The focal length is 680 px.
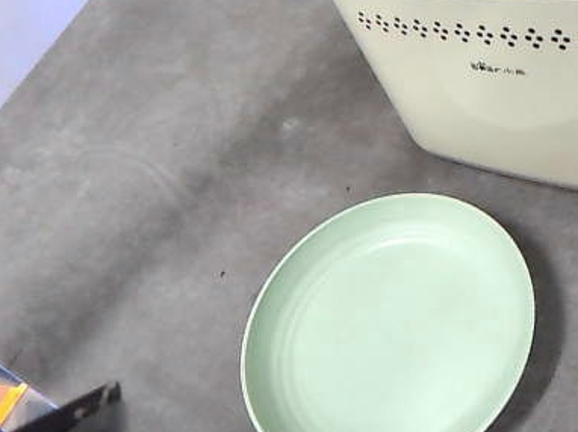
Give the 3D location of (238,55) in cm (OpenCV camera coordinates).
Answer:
(-5.0, -16.2, 71.6)

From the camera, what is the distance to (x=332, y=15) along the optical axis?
2.210ft

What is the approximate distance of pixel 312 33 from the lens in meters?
0.673

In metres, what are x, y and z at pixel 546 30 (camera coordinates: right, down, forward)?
(0.119, -0.086, 0.312)

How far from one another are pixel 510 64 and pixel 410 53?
0.218 ft

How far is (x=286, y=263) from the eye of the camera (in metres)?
0.486

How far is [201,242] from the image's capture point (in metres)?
0.587

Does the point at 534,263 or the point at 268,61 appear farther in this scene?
the point at 268,61

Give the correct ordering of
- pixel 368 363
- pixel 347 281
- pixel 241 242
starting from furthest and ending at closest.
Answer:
pixel 241 242
pixel 347 281
pixel 368 363

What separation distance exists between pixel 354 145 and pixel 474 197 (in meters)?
0.126

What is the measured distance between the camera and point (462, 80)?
38.3cm

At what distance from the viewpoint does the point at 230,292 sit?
0.539 m

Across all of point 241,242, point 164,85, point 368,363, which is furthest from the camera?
point 164,85

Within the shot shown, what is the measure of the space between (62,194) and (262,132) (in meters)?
0.234

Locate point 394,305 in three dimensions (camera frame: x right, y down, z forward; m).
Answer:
(0.069, 0.059, 0.443)

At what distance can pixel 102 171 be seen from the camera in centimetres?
71.9

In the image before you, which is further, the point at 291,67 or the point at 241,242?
the point at 291,67

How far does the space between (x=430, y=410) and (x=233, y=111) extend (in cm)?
37.7

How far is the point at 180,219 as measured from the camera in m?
0.617

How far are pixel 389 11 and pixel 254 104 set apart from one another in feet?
0.968

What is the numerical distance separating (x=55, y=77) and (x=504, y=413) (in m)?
0.708

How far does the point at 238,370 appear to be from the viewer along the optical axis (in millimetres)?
492

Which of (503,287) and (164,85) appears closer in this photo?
(503,287)
